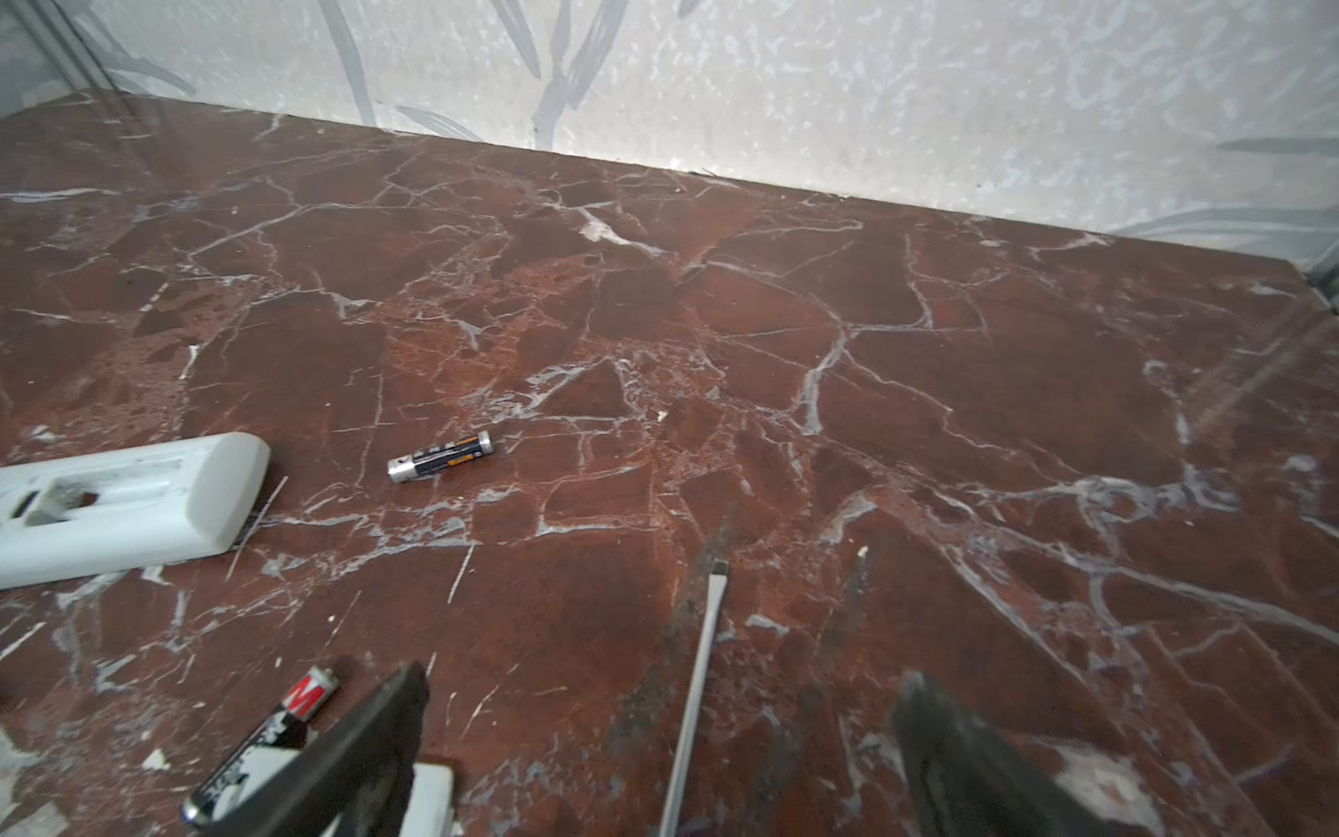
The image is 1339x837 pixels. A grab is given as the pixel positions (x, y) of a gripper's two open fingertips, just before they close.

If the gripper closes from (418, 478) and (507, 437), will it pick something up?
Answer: No

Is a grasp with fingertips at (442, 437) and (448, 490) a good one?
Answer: Yes

